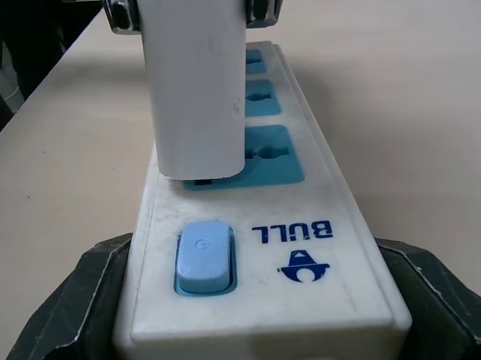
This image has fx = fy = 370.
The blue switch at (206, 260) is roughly 1.1 centimeters across.
